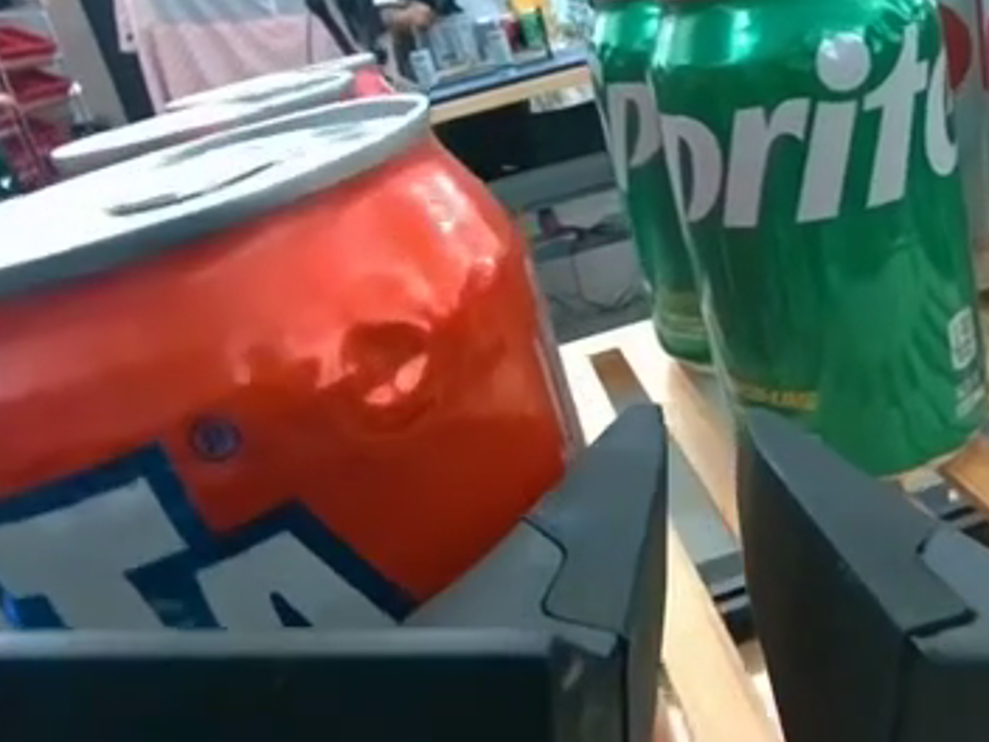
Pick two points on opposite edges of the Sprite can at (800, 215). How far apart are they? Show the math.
Real span ≈ 6.0 cm
Edges: (687, 234), (961, 189)
Span in pixels = √((961 - 687)² + (234 - 189)²) = 278 px
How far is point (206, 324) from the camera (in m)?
0.08
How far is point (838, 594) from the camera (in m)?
0.07
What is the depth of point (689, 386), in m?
0.29
